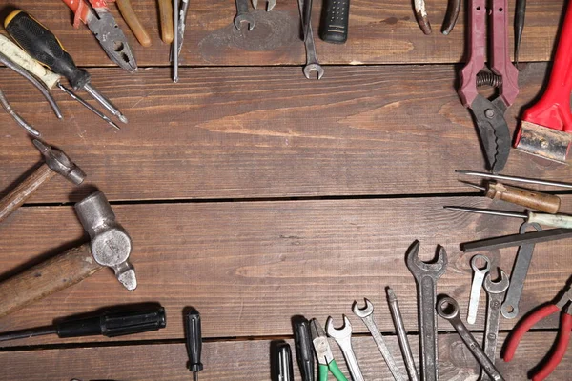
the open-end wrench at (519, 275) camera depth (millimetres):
1074
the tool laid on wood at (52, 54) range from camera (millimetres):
1017
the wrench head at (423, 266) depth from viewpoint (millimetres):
1070
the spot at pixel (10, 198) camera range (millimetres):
1030
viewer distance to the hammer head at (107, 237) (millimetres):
1018
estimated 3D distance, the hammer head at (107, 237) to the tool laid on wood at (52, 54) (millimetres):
218
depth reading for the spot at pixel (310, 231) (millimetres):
1075
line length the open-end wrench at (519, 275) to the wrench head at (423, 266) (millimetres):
116
